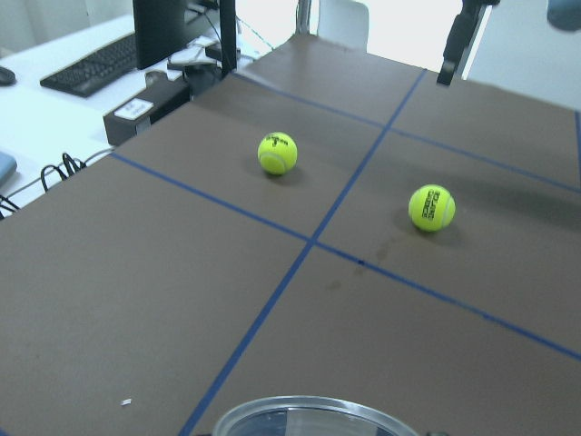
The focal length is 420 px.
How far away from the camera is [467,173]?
816 millimetres

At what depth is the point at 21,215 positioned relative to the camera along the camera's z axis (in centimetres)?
60.6

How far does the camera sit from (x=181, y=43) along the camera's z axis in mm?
1021

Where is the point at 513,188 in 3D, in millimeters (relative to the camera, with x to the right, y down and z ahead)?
(421, -59, 796)

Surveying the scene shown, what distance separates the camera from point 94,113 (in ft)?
3.342

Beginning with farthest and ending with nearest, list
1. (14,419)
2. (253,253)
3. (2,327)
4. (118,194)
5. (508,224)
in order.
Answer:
(508,224) > (118,194) > (253,253) > (2,327) > (14,419)

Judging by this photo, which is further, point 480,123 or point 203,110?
point 480,123

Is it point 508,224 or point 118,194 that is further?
point 508,224

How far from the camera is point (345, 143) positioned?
2.791 ft

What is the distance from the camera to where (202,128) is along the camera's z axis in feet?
2.733

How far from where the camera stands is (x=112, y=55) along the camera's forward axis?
4.037 feet

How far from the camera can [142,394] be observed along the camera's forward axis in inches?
17.15

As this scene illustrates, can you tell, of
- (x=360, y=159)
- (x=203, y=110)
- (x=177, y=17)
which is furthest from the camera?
(x=177, y=17)

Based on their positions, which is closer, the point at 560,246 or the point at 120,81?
the point at 560,246

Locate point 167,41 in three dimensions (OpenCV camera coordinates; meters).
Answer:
(-0.281, -0.408, 0.962)

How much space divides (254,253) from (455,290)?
28.6 cm

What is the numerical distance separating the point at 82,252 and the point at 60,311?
0.096 meters

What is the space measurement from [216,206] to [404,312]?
1.059 ft

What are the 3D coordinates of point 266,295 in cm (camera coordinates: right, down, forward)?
(-3.1, 9.9, 54.8)

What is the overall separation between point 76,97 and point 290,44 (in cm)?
59.2

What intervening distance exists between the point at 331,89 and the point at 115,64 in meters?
0.631

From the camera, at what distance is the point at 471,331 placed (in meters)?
0.540

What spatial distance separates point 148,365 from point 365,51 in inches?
42.61
